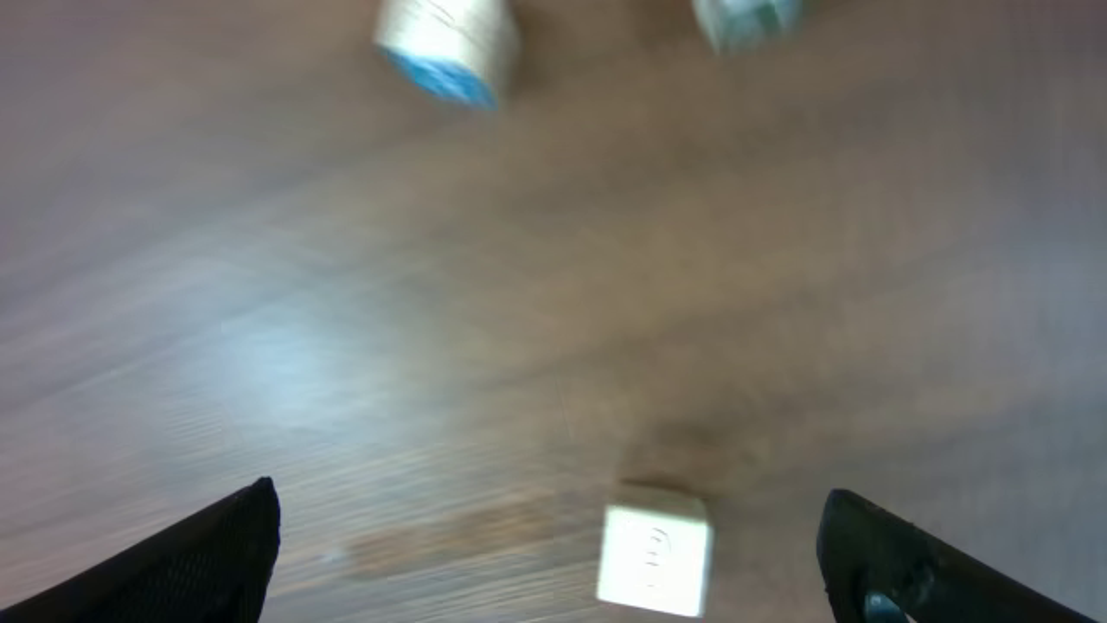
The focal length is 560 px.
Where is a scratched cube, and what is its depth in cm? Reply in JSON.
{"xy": [447, 40], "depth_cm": 18.6}
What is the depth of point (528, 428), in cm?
20.5
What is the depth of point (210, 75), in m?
0.233
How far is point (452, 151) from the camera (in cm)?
21.4
